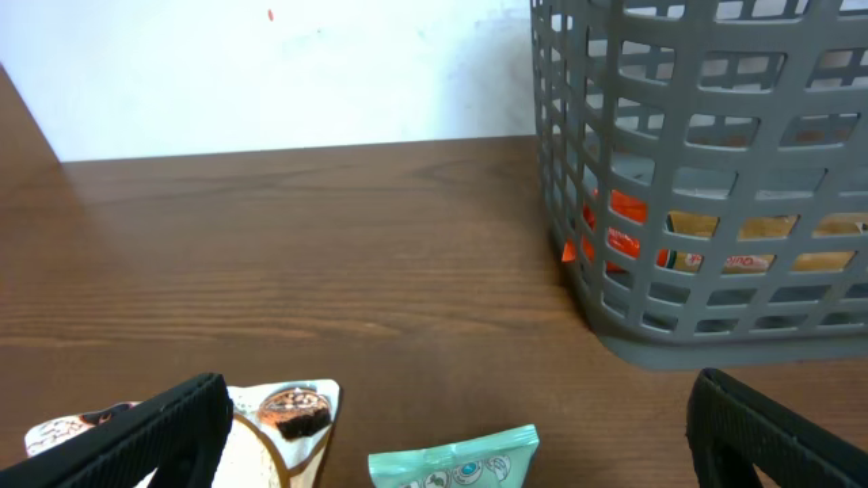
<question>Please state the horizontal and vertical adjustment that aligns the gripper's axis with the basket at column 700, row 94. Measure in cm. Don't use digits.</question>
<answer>Right by ten centimetres, up by five centimetres.</answer>
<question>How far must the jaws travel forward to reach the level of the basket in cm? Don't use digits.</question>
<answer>Ten centimetres.</answer>
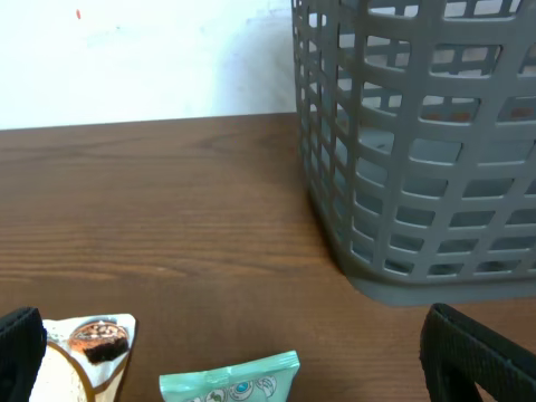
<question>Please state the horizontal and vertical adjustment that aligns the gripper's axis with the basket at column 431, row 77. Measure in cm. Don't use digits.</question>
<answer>Right by ten centimetres, up by five centimetres.</answer>
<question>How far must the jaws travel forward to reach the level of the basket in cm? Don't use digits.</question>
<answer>Ten centimetres.</answer>
